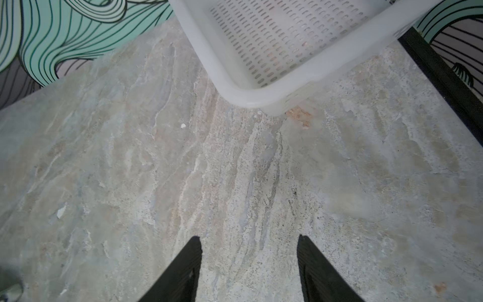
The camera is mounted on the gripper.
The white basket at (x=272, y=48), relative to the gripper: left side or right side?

Right.

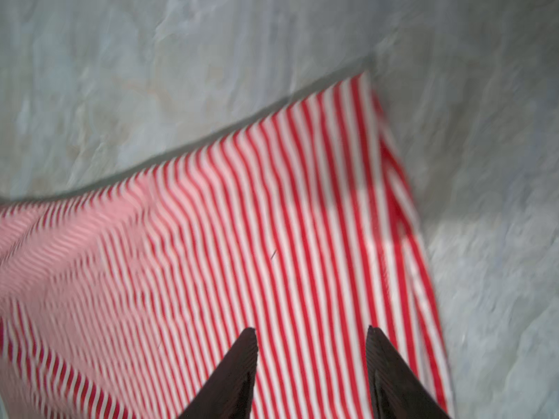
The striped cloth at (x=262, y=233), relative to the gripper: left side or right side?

Left.

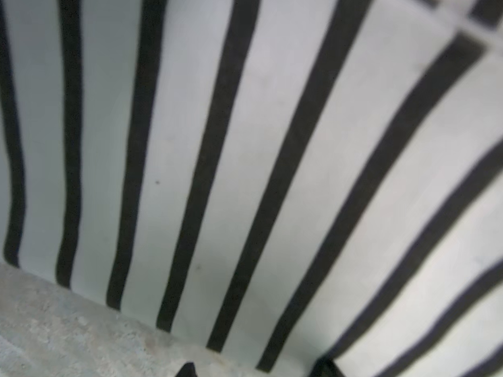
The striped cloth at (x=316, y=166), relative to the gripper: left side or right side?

Right.

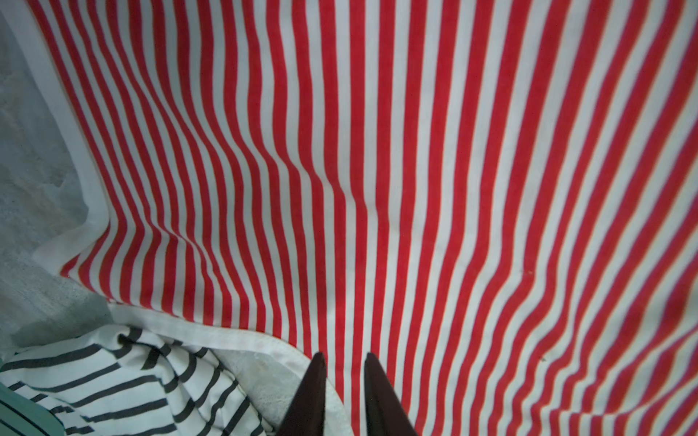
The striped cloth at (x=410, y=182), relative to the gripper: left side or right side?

Right.

